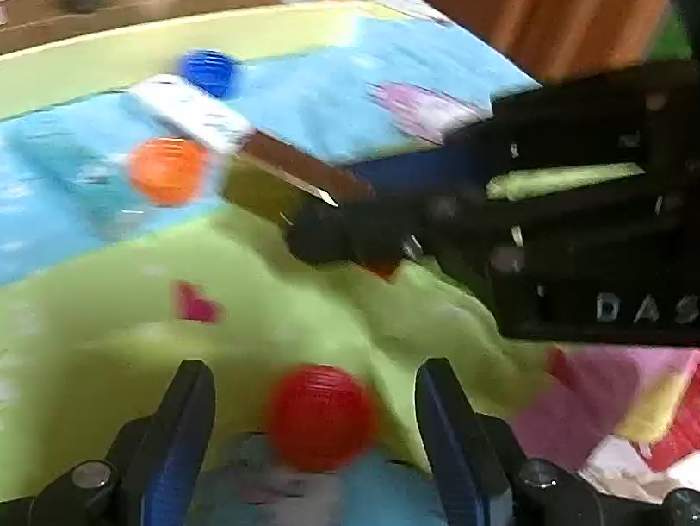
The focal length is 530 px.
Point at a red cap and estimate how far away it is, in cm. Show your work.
Pixel: (323, 415)
Opposite edges: (264, 418), (380, 418)
Size in pixels = 380 - 264 = 116 px
Physical size ≈ 3.2 cm
Distance = focal length * physical size / size in pixels = 530 * 3.2 / 116 = 14.6 cm
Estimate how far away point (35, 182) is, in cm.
19.3
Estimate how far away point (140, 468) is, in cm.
7.9
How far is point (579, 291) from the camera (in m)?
0.088
